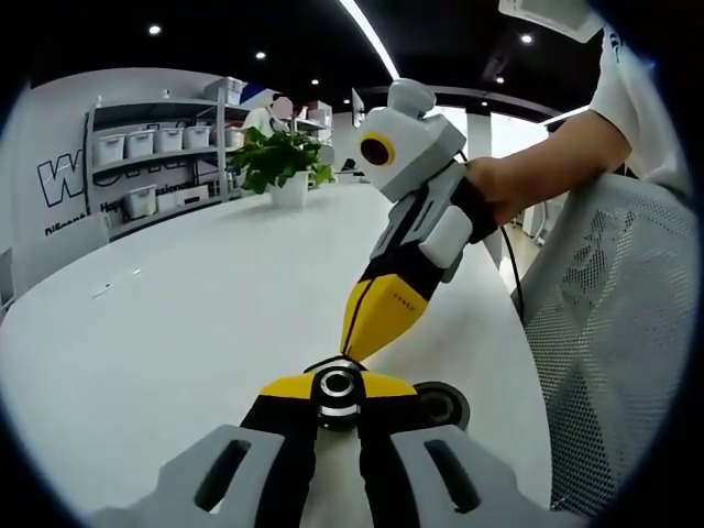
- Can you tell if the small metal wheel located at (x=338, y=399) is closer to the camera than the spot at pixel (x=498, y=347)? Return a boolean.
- true
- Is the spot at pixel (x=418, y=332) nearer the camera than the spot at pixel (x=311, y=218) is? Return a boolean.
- true
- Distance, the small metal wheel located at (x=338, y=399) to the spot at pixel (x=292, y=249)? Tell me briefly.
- Somewhere around 30.3 centimeters.
